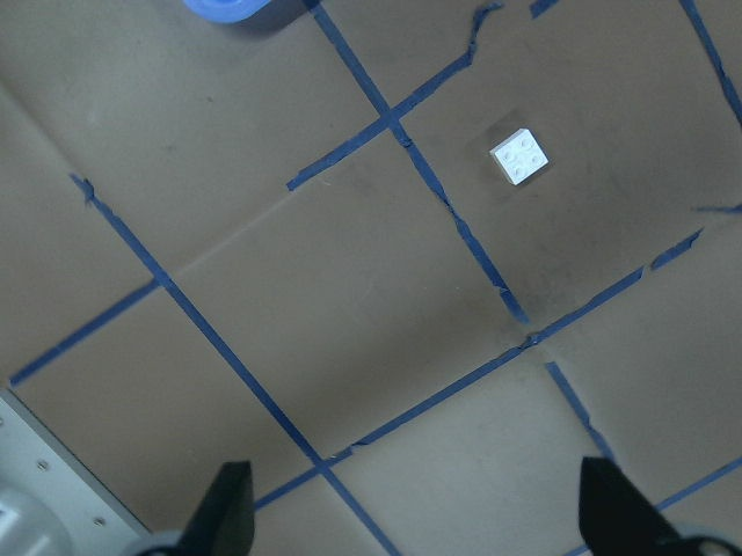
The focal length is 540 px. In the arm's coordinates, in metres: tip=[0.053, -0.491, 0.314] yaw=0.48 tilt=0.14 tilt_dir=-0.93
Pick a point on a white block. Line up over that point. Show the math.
White block: at (518, 155)
Going straight down, the gripper lands at: (379, 260)
Error right in the image ≈ 0.112 m
Error up in the image ≈ 0.090 m
Image right, in the arm's axes = (cos(yaw), sin(yaw)) = (cos(0.48), sin(0.48)) = (0.887, 0.462)
Image up, in the arm's axes = (-sin(yaw), cos(yaw)) = (-0.462, 0.887)
Move = error right × image right + error up × image up = 0.112 × (0.887, 0.462) + 0.090 × (-0.462, 0.887) = (0.058, 0.132) m
Target = tip + move = (0.053, -0.491) + (0.058, 0.132) = (0.111, -0.359) m
Distance to move = √(0.058² + 0.132²) = 0.144 m
Lined up before the move (within 0.02 m)? 0.144 ≥ 0.02, so no
